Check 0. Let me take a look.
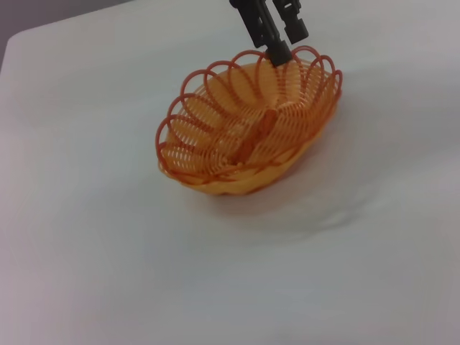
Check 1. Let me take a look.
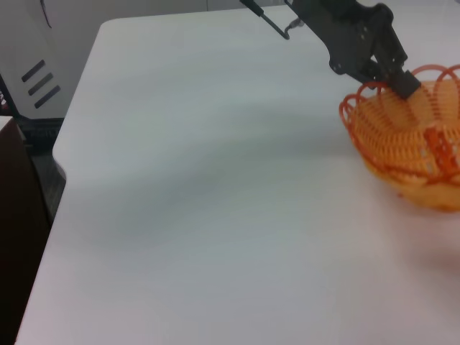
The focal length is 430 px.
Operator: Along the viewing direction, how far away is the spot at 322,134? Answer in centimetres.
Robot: 43.6
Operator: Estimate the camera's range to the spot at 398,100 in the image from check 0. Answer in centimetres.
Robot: 40.7
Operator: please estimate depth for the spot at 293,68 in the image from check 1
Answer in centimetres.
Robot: 56.5
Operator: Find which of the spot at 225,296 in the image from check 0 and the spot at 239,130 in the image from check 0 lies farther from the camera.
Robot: spot at 239,130 in the image from check 0
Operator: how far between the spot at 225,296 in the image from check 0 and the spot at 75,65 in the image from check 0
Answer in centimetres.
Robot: 43.4
